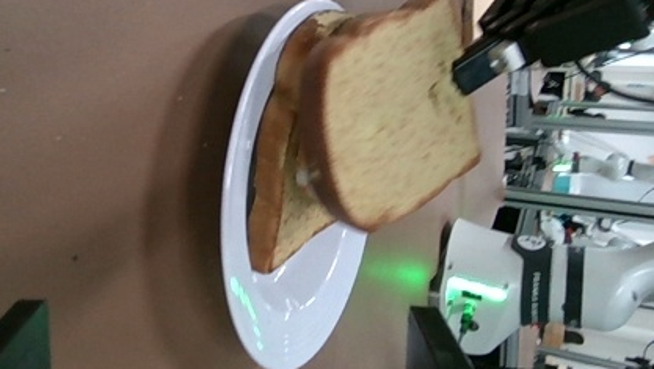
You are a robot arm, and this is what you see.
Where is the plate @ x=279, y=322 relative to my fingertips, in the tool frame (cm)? It's 1.7 centimeters to the right, 7.5 centimeters down and 17.6 centimeters forward.
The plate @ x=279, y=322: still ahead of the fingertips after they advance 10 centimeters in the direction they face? yes
